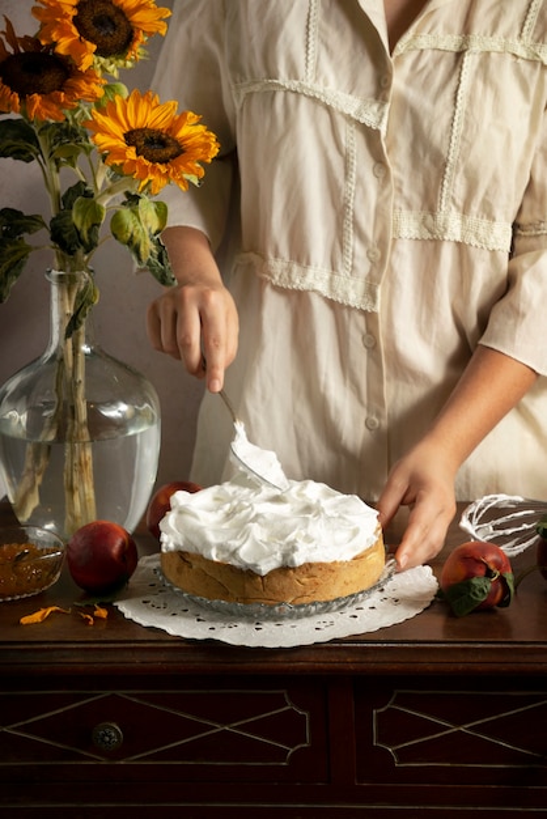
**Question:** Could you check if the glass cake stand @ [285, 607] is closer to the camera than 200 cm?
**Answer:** Yes

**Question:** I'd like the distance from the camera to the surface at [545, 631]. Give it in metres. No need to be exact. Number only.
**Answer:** 1.59

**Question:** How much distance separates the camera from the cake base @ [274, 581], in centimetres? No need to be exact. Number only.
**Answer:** 158

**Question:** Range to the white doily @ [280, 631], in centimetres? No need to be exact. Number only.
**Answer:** 158

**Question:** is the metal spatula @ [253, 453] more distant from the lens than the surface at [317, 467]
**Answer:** No

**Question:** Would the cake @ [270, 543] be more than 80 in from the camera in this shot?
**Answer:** No

